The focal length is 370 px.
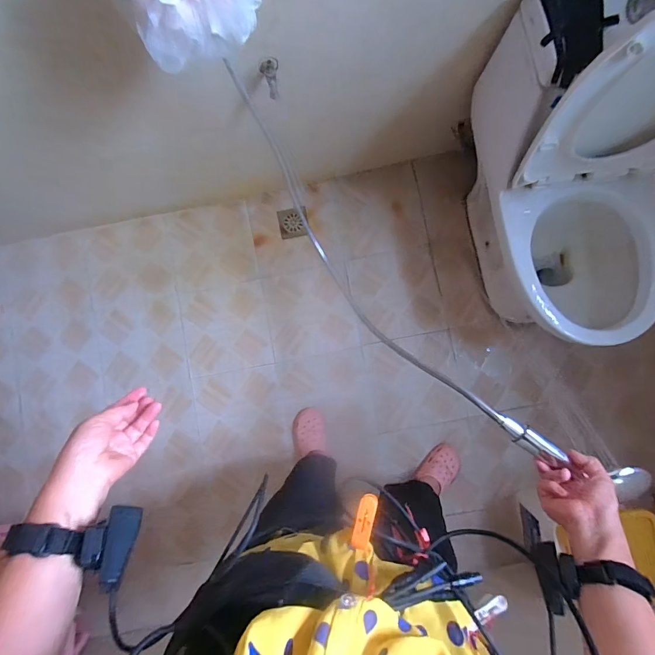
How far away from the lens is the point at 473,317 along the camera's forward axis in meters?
1.312

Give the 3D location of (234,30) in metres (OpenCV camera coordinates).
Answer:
(-0.121, -0.387, 0.485)

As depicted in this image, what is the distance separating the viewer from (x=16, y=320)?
1326 millimetres

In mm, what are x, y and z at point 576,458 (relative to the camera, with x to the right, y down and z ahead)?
(372, 195, 557)

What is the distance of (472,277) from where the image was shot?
4.296 feet

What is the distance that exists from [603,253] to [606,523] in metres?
0.810

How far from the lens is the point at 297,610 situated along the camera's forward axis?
0.293 metres

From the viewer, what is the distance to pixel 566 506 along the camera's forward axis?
0.502m

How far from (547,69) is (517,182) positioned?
0.778 ft

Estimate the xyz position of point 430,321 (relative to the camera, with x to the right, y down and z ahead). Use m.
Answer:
(0.354, -0.021, 1.286)

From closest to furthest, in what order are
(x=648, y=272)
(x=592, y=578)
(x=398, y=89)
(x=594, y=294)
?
(x=592, y=578), (x=648, y=272), (x=594, y=294), (x=398, y=89)

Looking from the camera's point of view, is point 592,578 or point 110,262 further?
point 110,262

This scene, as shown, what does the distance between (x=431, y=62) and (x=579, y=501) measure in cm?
121.2

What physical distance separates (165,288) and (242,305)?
0.274 metres

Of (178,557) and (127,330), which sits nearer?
(178,557)

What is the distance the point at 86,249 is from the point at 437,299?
4.365 feet

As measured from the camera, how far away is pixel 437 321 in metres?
1.285

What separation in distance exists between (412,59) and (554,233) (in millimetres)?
679

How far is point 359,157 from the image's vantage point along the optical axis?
4.327 ft

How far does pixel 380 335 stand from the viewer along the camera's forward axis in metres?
1.270

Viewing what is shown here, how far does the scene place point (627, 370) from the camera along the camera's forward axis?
4.569ft

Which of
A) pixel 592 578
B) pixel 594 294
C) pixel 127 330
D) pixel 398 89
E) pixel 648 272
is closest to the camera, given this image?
pixel 592 578

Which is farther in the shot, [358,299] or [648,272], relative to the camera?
[358,299]
